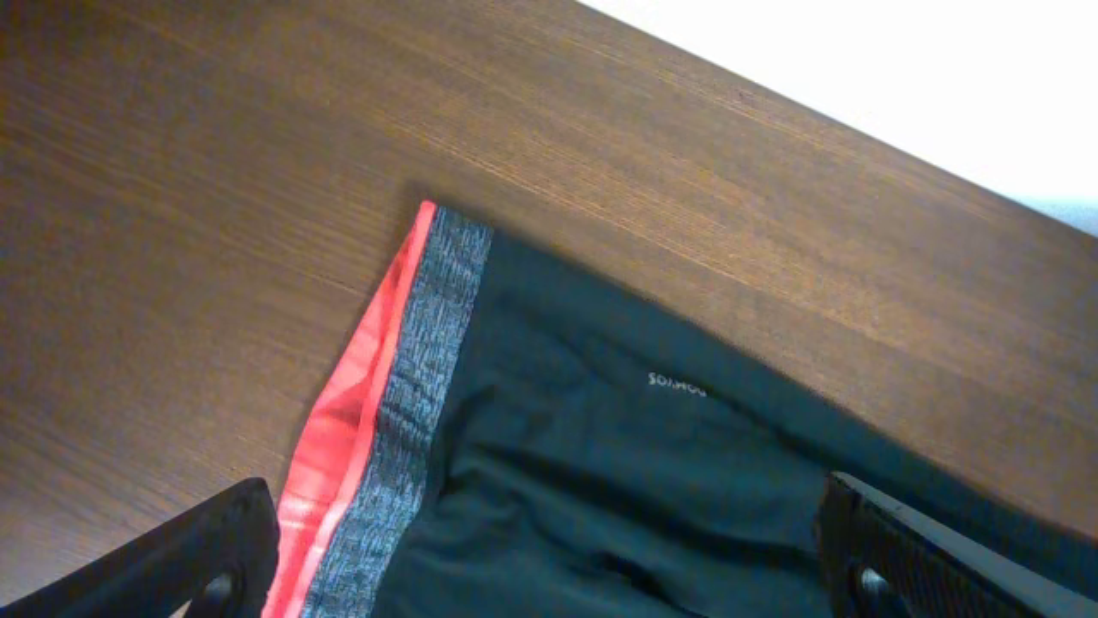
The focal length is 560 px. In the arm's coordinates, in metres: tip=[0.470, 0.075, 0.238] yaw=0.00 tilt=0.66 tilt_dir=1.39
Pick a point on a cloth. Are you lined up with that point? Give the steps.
Cloth: pixel (601, 460)
Where the gripper would land if lowered straight down: (490, 444)
Offset right in the picture ~ 0.067 m
Offset up in the picture ~ -0.010 m
Picture right, in the arm's axes = (cos(yaw), sin(yaw)) = (cos(0.00), sin(0.00)) = (1.000, 0.000)
Picture up, in the arm's axes = (-sin(yaw), cos(yaw)) = (0.000, 1.000)
Move = offset right * picture right + offset up * picture up = 0.067 * (1.000, 0.000) + (-0.010) * (0.000, 1.000) = (0.067, -0.010) m
New position = tip + move = (0.470, 0.075) + (0.067, -0.010) = (0.537, 0.065) m
Distance to move = sqrt(0.067**2 + (-0.010)**2) = 0.068 m
Lined up (within 0.02 m)? 0.068 >= 0.02, so no
